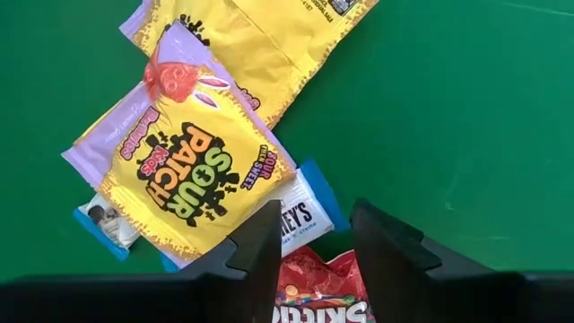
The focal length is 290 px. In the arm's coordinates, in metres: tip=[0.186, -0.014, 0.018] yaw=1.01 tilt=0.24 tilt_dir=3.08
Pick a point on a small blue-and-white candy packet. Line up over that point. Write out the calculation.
Small blue-and-white candy packet: pixel (301, 211)
Where the gripper would land: (321, 203)
Offset right in the picture ~ -0.009 m
Offset up in the picture ~ -0.003 m
Picture right, in the arm's axes = (cos(yaw), sin(yaw)) = (cos(1.01), sin(1.01)) = (0.532, 0.847)
Picture up, in the arm's axes = (-sin(yaw), cos(yaw)) = (-0.847, 0.532)
Move = offset right * picture right + offset up * picture up = -0.009 * (0.532, 0.847) + (-0.003) * (-0.847, 0.532) = (-0.002, -0.009) m
Target = tip + move = (0.186, -0.014) + (-0.002, -0.009) = (0.184, -0.023) m
Length of the move = sqrt((-0.002)**2 + (-0.009)**2) = 0.009 m
Lined up already (within 0.02 m)? 0.009 < 0.02, so yes
